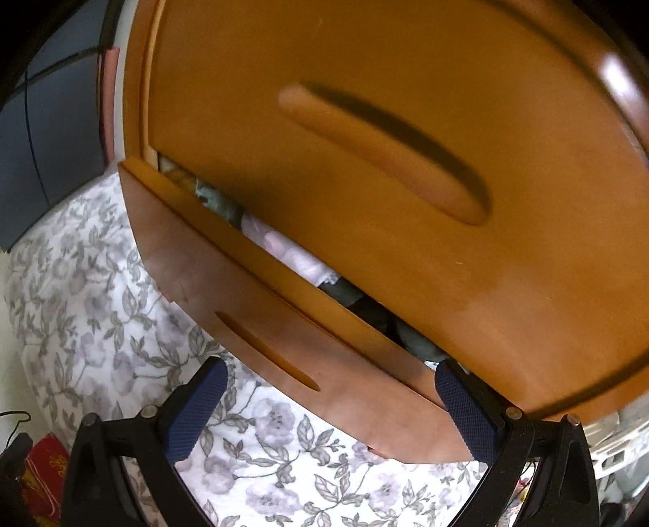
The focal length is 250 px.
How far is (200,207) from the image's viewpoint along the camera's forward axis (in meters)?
0.132

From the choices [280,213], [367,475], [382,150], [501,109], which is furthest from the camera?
[367,475]

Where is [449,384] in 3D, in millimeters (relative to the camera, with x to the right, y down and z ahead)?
(53, 44, 94)

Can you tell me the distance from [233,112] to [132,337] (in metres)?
0.364

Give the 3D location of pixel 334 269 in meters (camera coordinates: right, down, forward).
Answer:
(0.003, -0.009, 0.135)

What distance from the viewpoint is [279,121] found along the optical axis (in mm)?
93

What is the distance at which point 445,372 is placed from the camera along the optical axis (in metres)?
0.098

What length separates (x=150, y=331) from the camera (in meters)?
0.311

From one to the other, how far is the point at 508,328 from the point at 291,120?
141 millimetres

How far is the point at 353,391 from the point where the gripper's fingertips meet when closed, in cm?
3.8

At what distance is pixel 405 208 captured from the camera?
93mm

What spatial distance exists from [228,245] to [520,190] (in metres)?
0.136

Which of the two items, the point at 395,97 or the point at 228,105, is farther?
the point at 228,105

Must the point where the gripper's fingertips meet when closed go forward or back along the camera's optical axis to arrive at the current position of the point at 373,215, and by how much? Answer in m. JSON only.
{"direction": "back", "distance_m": 0.027}

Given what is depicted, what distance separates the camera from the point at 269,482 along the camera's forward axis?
257 mm

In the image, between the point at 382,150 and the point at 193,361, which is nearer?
the point at 382,150

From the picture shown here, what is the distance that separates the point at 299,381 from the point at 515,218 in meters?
0.174

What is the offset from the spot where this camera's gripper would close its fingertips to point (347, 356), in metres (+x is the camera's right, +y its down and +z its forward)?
(0.008, 0.000, -0.006)

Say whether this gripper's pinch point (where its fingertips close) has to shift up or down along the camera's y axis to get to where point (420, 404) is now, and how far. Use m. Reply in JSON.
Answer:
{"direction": "down", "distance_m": 0.030}

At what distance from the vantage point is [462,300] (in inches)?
4.13

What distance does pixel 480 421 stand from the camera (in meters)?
0.069

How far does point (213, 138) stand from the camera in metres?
0.115

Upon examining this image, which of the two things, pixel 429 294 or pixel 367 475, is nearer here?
pixel 429 294

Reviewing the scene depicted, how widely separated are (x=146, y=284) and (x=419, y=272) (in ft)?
1.405

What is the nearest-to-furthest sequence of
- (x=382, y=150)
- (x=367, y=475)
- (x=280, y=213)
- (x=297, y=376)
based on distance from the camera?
(x=382, y=150) < (x=280, y=213) < (x=297, y=376) < (x=367, y=475)

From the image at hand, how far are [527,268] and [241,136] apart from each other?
14.8 centimetres

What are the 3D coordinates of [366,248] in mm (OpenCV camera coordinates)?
(18, -18, 116)
